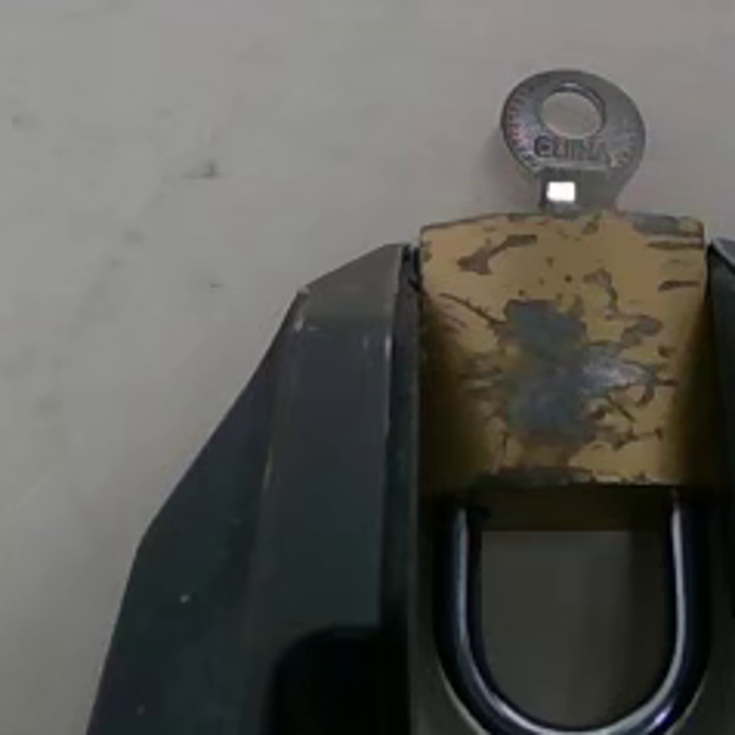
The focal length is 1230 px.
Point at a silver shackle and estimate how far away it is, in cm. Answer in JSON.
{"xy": [566, 668], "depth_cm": 8.7}
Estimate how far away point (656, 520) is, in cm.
9.0
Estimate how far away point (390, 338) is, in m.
0.079
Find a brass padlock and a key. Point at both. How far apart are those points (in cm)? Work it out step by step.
Brass padlock: at (566, 356), depth ≈ 8.9 cm
Key: at (572, 137), depth ≈ 11.0 cm
Gap in the image plane ≈ 1.8 cm
Depth gap = 11.0 - 8.9 = 2.1 cm
Distance = √(gap in the image plane² + depth gap²) = √(1.8² + 2.1²) = 2.8 cm
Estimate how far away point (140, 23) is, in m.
0.123
